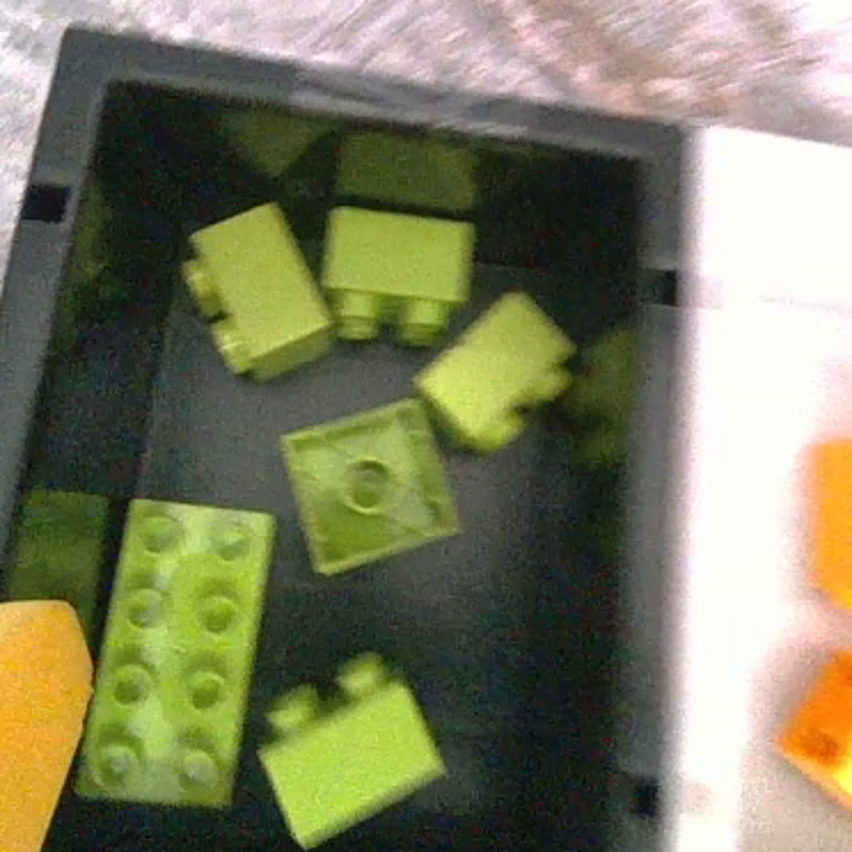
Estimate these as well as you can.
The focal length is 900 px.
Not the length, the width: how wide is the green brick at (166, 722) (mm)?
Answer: 32
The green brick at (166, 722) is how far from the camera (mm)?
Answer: 196
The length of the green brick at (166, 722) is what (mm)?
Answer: 63
